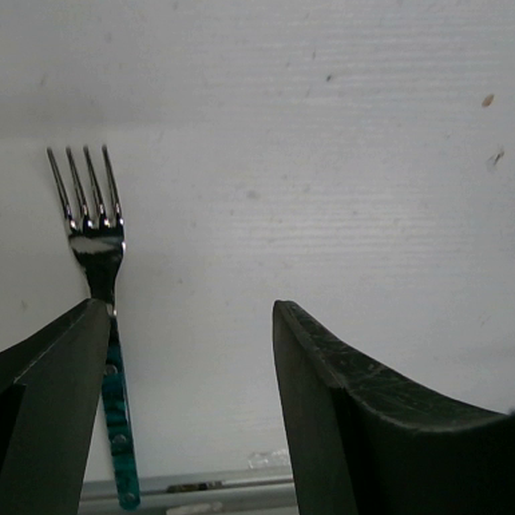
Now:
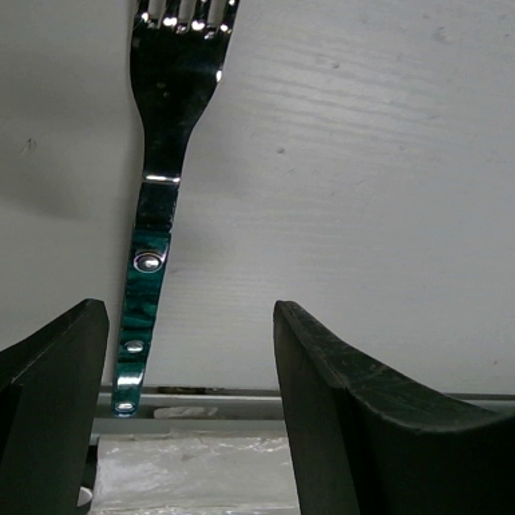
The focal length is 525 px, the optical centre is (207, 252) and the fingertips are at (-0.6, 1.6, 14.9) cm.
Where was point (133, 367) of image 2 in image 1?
[124, 458]
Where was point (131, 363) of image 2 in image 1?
[122, 455]
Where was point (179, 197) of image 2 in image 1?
[121, 325]
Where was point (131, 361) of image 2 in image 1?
[121, 453]
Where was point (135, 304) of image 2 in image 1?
[110, 403]
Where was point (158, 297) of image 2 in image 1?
[126, 396]
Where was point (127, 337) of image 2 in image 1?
[112, 433]
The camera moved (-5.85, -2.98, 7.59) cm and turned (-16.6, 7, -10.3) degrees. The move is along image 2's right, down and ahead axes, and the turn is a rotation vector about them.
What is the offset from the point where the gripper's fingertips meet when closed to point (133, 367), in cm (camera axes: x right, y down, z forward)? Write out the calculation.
In image 1: (124, 458)
Lens distortion: small
Without the rotation = (124, 458) rotated by (16.6, -7, 10.3) degrees = (43, 278)
Shift in x = 43 - 133 = -90 px
Pixels from centre = 43 - 207 = -164 px
Depth = (focal length * move right - pixels from centre * move ahead) / shift = (525 * (-5.85) - (-164) * 7.59) / (-90) = (-3071.25 - (-1244.76)) / (-90) = -1826.49 / (-90) = 20.3 cm
Right of the camera = (x - centre x) * depth / focal length = (133 - 207) * 20.3 / 525 = -2.9 cm
Down from the camera = (y - centre y) * depth / focal length = (367 - 252) * 20.3 / 525 = 4.4 cm
From the fingertips = (right, down, depth) - fingertips = (-2.9, 4.4, 20.3) - (-0.6, 1.6, 14.9) = (-2.3, 2.8, 5.4) cm
Between the fingers? no
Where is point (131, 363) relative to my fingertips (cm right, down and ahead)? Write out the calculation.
In image 1: (122, 455)
Lens distortion: small
Without the rotation = (122, 455) rotated by (16.6, -7, 10.3) degrees = (41, 275)
Shift in x = 41 - 131 = -90 px
Pixels from centre = 41 - 207 = -166 px
Depth = (focal length * move right - pixels from centre * move ahead) / shift = (525 * (-5.85) - (-166) * 7.59) / (-90) = (-3071.25 - (-1259.94)) / (-90) = -1811.31 / (-90) = 20.1 cm
Right of the camera = (x - centre x) * depth / focal length = (131 - 207) * 20.1 / 525 = -2.9 cm
Down from the camera = (y - centre y) * depth / focal length = (363 - 252) * 20.1 / 525 = 4.2 cm
From the fingertips = (right, down, depth) - fingertips = (-2.9, 4.2, 20.1) - (-0.6, 1.6, 14.9) = (-2.3, 2.6, 5.2) cm
Between the fingers? no
